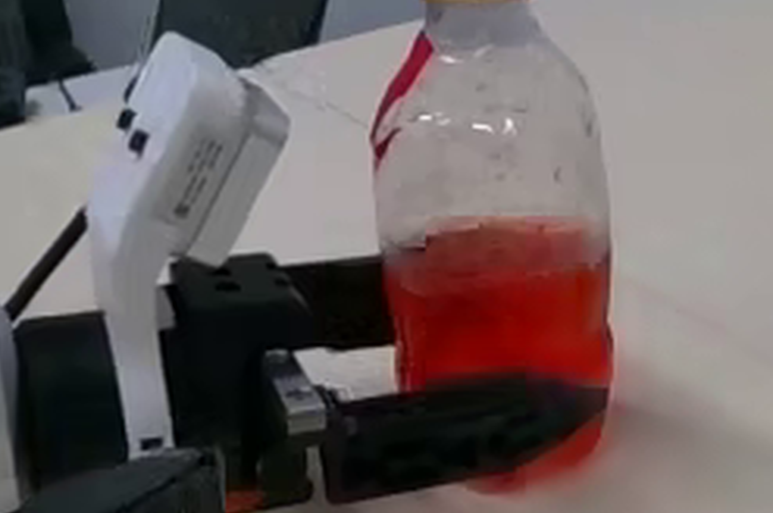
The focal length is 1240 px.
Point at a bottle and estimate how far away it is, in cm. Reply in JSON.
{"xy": [486, 148], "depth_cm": 29.5}
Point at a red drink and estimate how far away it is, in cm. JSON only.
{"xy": [502, 295], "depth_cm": 31.2}
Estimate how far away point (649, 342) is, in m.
0.404
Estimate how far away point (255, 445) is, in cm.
29.2
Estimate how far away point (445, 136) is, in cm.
29.5
